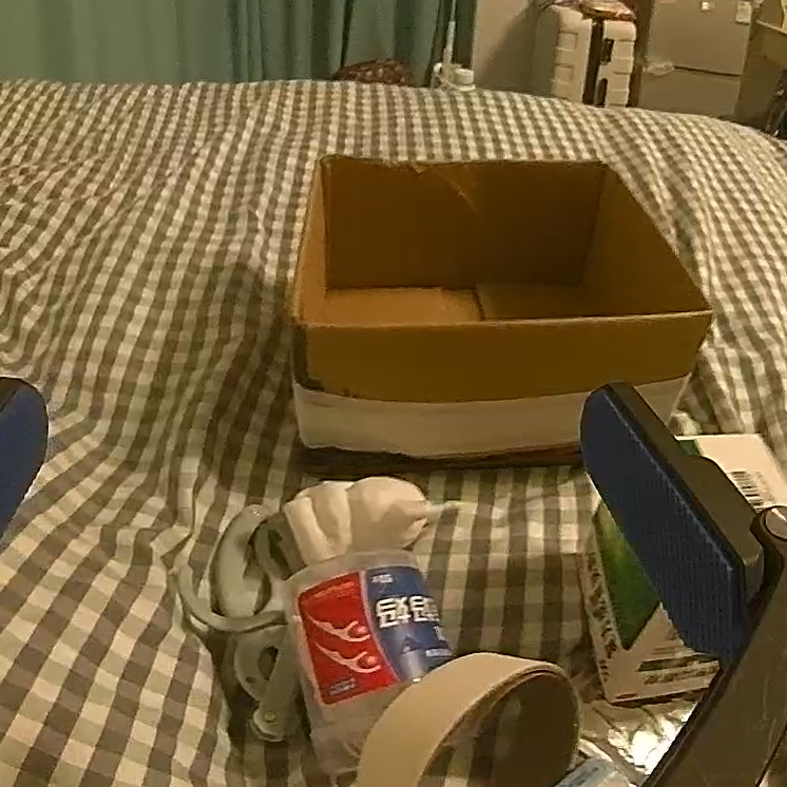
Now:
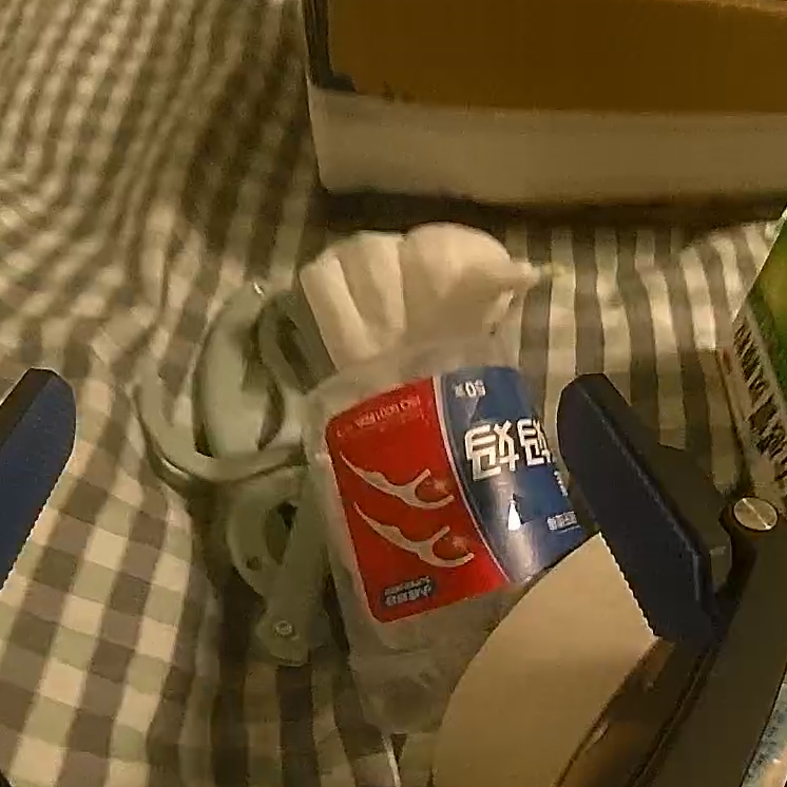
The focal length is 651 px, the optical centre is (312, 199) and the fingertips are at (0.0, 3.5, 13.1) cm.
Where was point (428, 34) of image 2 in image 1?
[373, 359]
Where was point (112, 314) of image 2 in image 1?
[160, 528]
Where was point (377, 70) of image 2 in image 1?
[339, 378]
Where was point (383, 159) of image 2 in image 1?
[343, 431]
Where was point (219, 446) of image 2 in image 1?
[228, 611]
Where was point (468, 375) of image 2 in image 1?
[382, 570]
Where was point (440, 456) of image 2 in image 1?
[362, 614]
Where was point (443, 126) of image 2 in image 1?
[385, 411]
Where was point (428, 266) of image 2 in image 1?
[367, 504]
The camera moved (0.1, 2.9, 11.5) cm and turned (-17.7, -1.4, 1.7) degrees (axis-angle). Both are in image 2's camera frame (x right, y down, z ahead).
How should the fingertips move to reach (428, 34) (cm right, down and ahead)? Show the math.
In image 1: (373, 359)
Lens distortion: too large to triangulate
Estimated depth ≈ 19.0 cm
Right of the camera ≈ 3.5 cm
Down from the camera ≈ -5.0 cm
From the fingertips = (right, down, depth) − fingertips = (3.5, -5.0, 19.0) − (0.0, 3.5, 13.1) = (3.5, -8.5, 5.9) cm
Is that point where the fingertips would close? no
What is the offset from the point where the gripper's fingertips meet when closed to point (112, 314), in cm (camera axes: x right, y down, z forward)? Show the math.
In image 1: (160, 528)
Lens distortion: too large to triangulate
Estimated depth ≈ 19.5 cm
Right of the camera ≈ -6.3 cm
Down from the camera ≈ 3.6 cm
From the fingertips = (right, down, depth) − fingertips = (-6.3, 3.6, 19.5) − (0.0, 3.5, 13.1) = (-6.3, 0.1, 6.4) cm
Is that point where the fingertips would close? no
